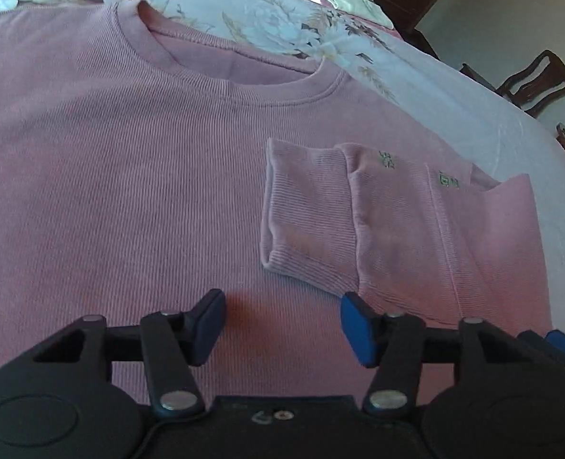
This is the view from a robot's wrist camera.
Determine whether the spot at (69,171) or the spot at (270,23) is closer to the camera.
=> spot at (69,171)
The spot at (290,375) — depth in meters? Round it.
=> 0.15
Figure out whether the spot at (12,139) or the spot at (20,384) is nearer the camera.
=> spot at (20,384)
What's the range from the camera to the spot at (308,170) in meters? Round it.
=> 0.22
